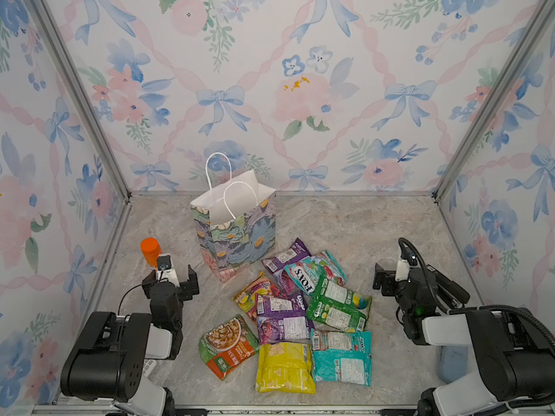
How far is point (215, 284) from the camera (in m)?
0.995
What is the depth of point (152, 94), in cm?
97.0
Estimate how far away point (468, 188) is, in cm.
112.0
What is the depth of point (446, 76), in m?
0.931
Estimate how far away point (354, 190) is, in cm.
126.2
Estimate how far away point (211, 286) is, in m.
0.988
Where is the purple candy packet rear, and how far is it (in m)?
(298, 251), 1.031 m
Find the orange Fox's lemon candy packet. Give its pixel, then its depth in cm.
(246, 297), 92.9 cm
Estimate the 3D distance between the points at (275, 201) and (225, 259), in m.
0.392
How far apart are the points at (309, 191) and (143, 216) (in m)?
0.620
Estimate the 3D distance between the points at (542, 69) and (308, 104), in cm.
58.9
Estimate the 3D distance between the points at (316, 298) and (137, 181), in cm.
78.9
